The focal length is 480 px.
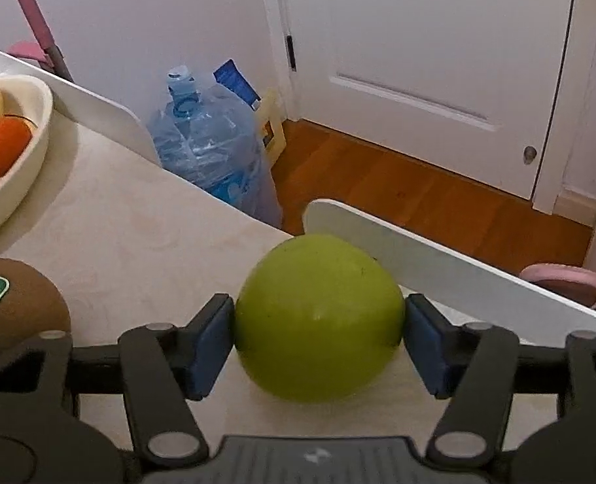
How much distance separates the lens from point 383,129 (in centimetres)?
135.4

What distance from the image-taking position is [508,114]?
106.0 centimetres

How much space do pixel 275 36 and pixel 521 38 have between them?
723 millimetres

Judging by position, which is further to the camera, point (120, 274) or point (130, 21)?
point (130, 21)

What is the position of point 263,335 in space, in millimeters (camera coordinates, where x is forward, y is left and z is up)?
(127, 9, -25)

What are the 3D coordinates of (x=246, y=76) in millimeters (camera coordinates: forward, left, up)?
(1347, 149, 475)

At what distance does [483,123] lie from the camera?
3.693 ft

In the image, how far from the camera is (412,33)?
3.516ft

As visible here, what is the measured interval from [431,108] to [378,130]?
20.8cm

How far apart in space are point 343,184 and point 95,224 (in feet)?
3.697

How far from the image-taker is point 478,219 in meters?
1.189

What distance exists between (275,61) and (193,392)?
142.2 cm

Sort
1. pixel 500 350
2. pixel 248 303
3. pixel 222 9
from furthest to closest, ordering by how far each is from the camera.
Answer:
pixel 222 9
pixel 248 303
pixel 500 350

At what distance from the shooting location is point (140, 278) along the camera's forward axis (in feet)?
0.709

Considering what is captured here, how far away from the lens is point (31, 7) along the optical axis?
1.579 feet

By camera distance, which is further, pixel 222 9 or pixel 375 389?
pixel 222 9

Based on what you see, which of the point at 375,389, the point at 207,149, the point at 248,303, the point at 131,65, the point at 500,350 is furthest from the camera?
the point at 131,65

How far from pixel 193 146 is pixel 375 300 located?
32.71 inches

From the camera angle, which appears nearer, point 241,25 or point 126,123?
point 126,123

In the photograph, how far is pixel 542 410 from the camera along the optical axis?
0.145 m

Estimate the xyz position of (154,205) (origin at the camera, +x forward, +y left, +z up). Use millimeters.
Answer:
(246, 74, 18)

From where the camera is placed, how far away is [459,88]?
3.601 ft

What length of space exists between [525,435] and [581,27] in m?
0.943
